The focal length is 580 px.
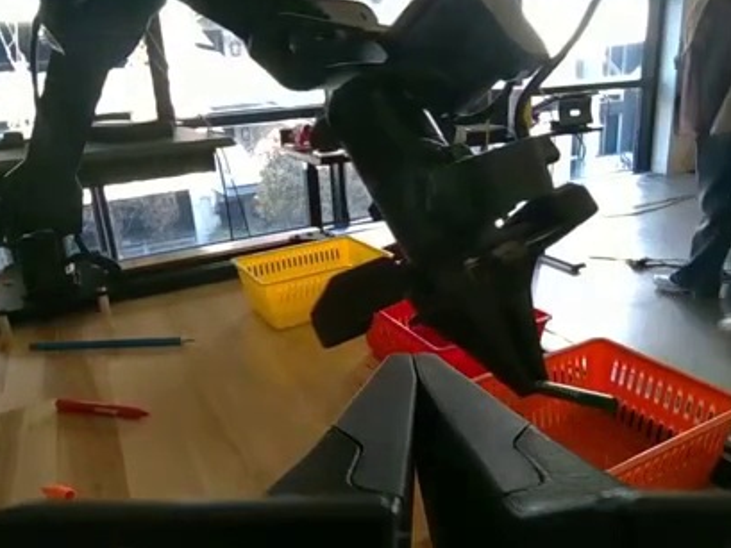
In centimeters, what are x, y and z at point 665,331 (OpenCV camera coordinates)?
(125.5, 23.9, 241.3)

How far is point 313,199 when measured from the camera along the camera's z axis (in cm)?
283.2

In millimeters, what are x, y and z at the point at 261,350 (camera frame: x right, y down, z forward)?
(-100, 74, 559)

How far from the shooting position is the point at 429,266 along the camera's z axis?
1.056ft

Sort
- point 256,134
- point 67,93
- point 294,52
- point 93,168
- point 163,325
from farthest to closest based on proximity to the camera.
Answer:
point 256,134 > point 93,168 > point 163,325 > point 67,93 > point 294,52

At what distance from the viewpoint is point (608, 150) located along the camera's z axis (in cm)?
517.8

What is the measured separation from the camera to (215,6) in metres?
0.44

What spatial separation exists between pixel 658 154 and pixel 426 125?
5656 mm

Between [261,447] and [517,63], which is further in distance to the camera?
[261,447]

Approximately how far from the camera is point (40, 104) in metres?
0.56

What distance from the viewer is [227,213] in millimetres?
3631

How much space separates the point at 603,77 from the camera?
196.41 inches

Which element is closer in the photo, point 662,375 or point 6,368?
point 662,375

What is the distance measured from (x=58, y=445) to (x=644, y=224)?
411.5cm

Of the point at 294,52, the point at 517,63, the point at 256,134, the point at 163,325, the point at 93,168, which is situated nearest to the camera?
the point at 517,63

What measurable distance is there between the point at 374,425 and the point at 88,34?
1.726 feet

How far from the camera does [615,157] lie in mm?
5214

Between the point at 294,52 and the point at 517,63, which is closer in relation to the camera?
the point at 517,63

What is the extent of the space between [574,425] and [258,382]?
0.850 feet

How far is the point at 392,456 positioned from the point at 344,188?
12.132 feet

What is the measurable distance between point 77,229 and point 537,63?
558mm

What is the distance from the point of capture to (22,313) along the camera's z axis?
659 mm

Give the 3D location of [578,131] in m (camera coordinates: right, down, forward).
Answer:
(1.099, -0.738, 2.994)
